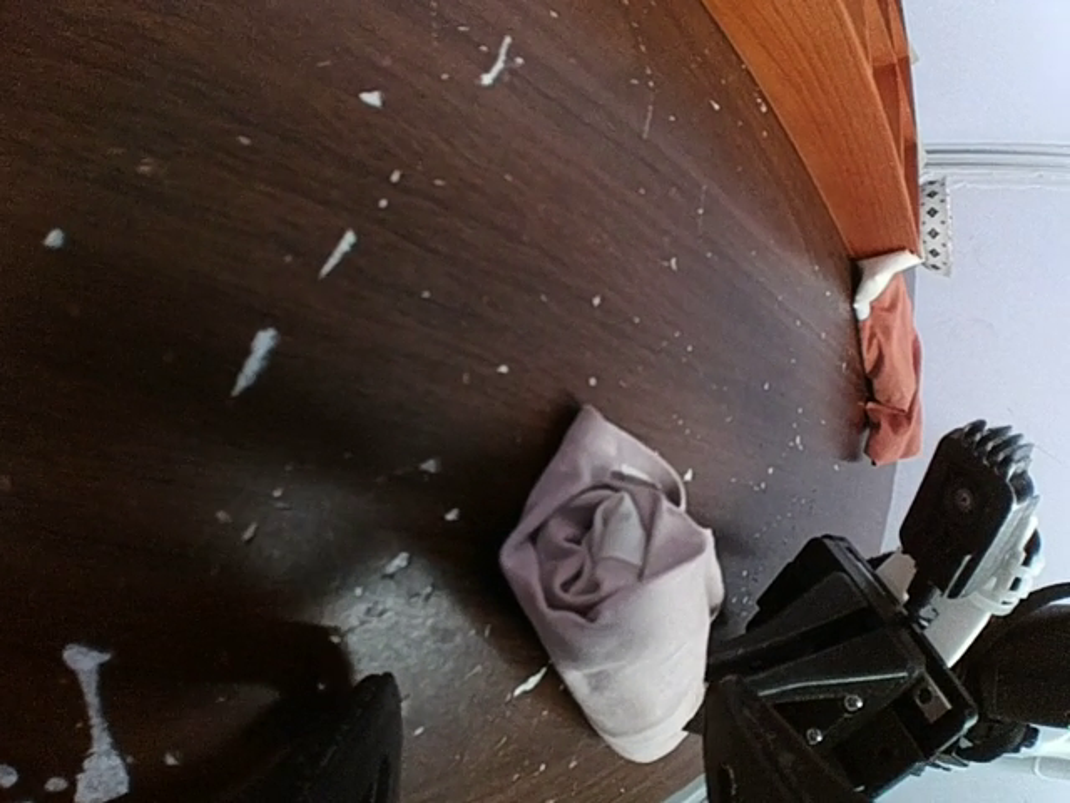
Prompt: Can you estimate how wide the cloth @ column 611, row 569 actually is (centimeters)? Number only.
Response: 4.5

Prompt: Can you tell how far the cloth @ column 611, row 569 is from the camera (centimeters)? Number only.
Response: 11.5

